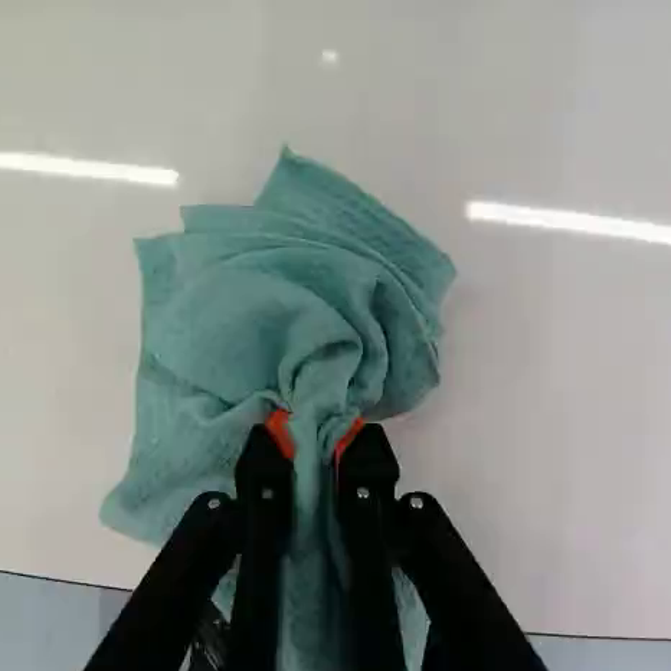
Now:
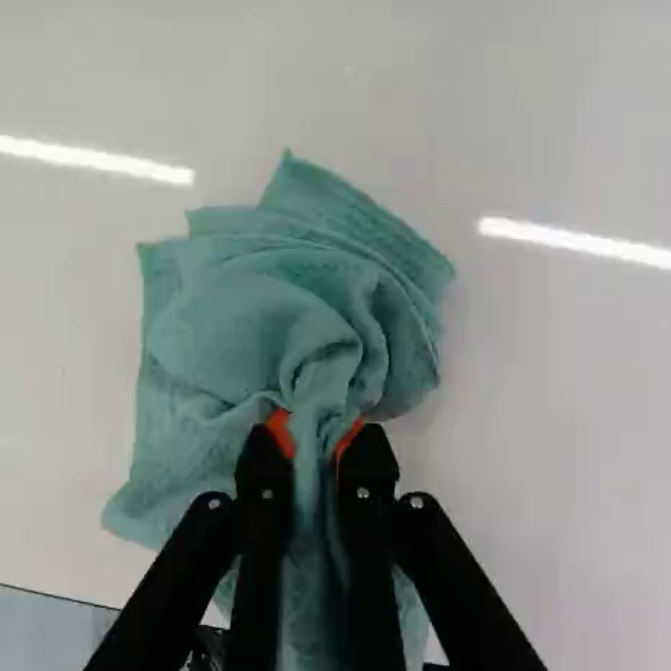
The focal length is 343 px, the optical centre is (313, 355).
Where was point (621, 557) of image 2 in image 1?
[574, 504]
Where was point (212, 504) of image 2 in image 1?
on the gripper
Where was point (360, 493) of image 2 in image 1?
on the gripper
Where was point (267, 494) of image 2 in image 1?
on the gripper
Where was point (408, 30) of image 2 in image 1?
out of view
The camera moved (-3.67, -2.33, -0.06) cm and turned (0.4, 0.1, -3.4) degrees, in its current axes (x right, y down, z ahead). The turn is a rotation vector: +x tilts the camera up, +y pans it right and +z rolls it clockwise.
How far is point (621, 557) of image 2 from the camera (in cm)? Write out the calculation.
Same point in image 1: (574, 504)
Lens distortion: too large to triangulate
Estimated depth ≈ 20.3 cm
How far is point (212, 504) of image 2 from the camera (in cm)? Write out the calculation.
Same point in image 1: it moves with the camera, so can't triangulate
Estimated depth ≈ 12.1 cm
